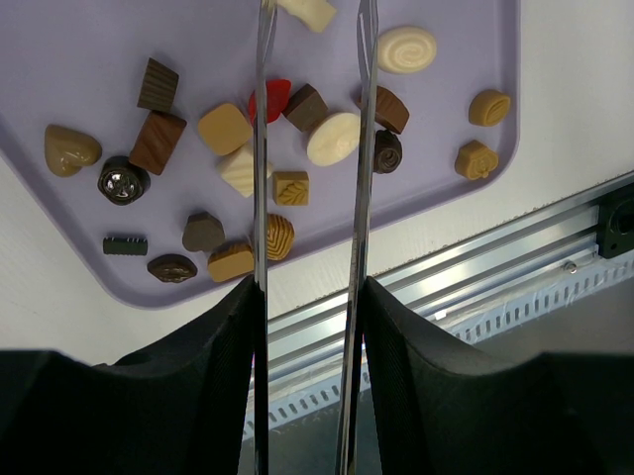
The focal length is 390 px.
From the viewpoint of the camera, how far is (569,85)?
27.8cm

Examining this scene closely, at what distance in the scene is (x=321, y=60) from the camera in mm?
230

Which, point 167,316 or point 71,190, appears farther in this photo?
point 167,316

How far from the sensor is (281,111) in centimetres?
22.8

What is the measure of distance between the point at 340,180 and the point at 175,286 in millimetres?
141

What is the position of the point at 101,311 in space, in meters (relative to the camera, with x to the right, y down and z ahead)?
(-0.158, 0.052, 0.282)

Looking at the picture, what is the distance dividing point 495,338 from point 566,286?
3.41 inches

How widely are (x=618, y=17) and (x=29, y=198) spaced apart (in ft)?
1.312

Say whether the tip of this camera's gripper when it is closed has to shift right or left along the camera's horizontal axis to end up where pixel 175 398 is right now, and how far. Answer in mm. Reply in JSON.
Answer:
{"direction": "left", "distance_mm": 16}

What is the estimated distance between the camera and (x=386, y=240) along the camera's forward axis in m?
0.310

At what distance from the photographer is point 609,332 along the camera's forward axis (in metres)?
0.446

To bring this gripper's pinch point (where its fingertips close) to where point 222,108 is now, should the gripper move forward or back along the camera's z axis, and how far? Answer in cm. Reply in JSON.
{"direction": "forward", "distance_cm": 7.2}

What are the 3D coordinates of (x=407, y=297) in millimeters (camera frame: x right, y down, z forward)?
(80, 51, 345)

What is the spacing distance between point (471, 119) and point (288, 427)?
333 mm

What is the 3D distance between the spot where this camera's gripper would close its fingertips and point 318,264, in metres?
0.156

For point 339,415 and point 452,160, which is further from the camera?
point 339,415

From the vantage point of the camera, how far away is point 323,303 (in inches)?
12.86

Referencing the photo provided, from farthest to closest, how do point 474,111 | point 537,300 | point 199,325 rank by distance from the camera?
point 537,300 > point 474,111 > point 199,325

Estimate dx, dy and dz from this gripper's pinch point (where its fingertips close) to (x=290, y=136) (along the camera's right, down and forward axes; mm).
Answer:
(-14, -84, 99)

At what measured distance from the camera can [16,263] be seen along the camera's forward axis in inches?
9.85

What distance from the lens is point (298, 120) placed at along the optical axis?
0.227 metres

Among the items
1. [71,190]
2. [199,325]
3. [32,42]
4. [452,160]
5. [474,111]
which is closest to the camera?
[199,325]

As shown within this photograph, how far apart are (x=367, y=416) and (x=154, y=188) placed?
0.319m

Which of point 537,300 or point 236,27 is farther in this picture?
point 537,300

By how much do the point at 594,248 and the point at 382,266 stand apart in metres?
0.218

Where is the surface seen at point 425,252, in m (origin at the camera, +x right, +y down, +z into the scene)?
(0.090, 0.011, 0.325)

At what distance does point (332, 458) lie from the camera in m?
0.436
